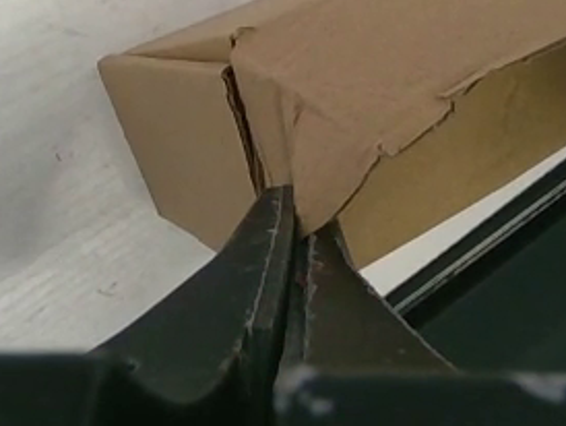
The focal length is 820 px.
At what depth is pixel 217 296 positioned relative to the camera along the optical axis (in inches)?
3.82

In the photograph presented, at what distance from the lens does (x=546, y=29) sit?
0.445ft

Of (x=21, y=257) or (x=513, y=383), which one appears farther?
(x=21, y=257)

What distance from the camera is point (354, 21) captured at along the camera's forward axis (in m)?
0.147

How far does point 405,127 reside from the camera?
0.120m

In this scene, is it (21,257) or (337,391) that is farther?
(21,257)

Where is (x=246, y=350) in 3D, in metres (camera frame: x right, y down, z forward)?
(-0.003, 0.013, 0.080)

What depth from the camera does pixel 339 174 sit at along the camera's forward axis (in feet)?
0.402

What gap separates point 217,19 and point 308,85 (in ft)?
0.321

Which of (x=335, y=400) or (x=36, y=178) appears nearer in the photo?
(x=335, y=400)

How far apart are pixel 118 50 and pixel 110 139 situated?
2.6cm

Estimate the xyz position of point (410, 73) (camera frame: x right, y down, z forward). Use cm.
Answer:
(2.1, -2.3, 13.1)

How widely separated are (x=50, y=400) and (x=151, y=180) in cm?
18.8

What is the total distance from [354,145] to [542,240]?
0.222 m

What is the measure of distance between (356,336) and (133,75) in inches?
5.17

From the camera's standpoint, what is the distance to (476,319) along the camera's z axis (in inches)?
12.25

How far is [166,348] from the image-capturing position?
0.081 m

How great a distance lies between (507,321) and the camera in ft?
1.044

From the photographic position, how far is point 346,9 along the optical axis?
0.151 m

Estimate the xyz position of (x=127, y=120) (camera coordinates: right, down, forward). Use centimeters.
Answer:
(-4.2, -2.5, 22.1)
